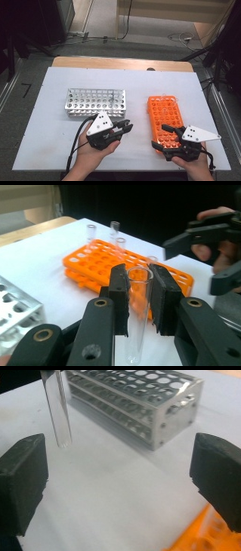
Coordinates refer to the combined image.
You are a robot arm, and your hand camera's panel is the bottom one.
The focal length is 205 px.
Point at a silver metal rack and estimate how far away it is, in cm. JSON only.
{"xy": [136, 396], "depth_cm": 28.1}
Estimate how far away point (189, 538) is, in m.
0.16
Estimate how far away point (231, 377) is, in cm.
43.3
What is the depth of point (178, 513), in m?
0.22
